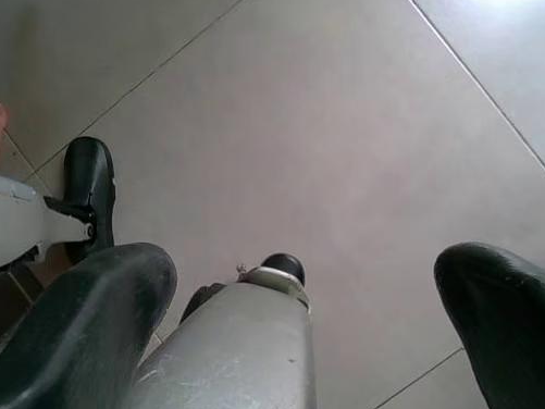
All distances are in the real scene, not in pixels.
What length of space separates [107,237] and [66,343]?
60.4 cm

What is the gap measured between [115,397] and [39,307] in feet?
0.075

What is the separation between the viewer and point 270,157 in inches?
24.64

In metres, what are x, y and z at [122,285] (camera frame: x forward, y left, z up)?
(0.075, 0.026, -0.014)

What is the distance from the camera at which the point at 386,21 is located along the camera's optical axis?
61.5 cm

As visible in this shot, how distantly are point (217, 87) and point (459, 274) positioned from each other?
0.578 m

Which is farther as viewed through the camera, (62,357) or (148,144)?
(148,144)

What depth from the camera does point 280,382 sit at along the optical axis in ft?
0.466

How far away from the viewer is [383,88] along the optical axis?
61.6 centimetres

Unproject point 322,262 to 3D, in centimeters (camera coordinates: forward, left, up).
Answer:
(62.7, -7.0, -8.3)

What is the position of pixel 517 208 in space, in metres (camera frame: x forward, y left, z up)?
(0.614, -0.340, -0.005)

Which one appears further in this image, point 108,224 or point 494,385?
point 108,224

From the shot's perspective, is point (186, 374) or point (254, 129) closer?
point (186, 374)

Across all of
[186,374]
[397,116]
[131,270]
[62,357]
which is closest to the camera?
[62,357]

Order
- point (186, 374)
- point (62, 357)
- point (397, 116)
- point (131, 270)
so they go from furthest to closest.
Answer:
point (397, 116) > point (186, 374) > point (131, 270) > point (62, 357)

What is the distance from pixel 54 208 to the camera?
0.504 metres

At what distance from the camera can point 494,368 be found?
0.080 m

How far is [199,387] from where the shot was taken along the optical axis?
0.127 metres

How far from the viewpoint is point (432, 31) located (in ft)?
2.008

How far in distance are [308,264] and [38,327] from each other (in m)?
0.579

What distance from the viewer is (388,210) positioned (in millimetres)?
620

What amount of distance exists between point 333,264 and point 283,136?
195mm

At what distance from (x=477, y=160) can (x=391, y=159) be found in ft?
0.388
